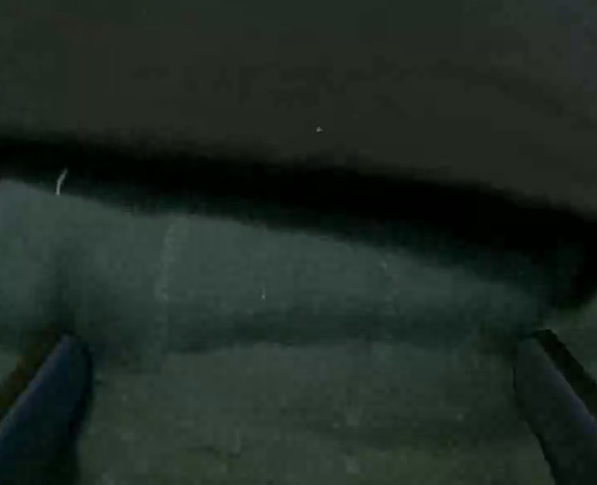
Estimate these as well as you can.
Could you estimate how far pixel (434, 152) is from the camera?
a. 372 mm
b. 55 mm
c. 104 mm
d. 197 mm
c
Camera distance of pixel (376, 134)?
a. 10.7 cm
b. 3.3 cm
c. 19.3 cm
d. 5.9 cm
a
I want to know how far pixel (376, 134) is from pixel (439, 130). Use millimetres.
15 mm.
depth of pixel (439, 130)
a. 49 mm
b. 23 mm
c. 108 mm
c
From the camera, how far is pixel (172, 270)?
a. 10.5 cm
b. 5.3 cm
a
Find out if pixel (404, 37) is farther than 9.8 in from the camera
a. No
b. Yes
a
